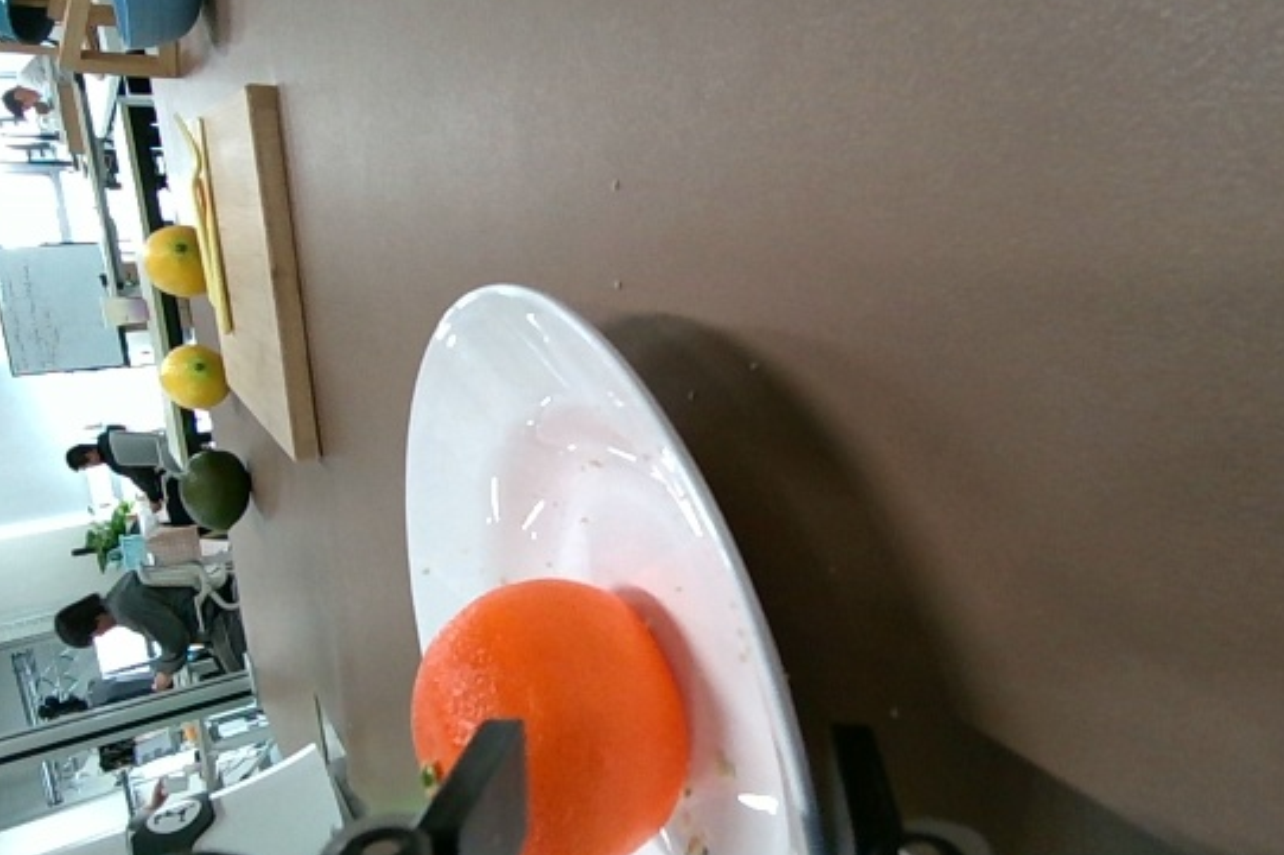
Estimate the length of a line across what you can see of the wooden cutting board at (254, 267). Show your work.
Physical size: about 23.4 cm
Opposite edges: (234, 97), (275, 439)
Size in the image = sqrt((275 - 234)^2 + (439 - 97)^2) = 344 px
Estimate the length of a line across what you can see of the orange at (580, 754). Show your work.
Physical size: about 7.2 cm
Opposite edges: (466, 609), (646, 839)
Size in the image = sqrt((646 - 466)^2 + (839 - 609)^2) = 292 px
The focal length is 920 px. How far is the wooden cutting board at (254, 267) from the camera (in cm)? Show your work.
Depth = focal length * physical size / size in the image = 920 * 23.4 / 344 = 62.6 cm
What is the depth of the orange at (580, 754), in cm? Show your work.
Depth = focal length * physical size / size in the image = 920 * 7.2 / 292 = 22.7 cm
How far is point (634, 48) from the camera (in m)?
0.22
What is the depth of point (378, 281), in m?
0.43
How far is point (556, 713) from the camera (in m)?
0.21
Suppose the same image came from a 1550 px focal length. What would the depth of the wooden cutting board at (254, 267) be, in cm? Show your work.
Depth = focal length * physical size / size in the image = 1550 * 23.4 / 344 = 105.4 cm
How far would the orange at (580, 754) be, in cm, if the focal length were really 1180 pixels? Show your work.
Depth = focal length * physical size / size in the image = 1180 * 7.2 / 292 = 29.1 cm
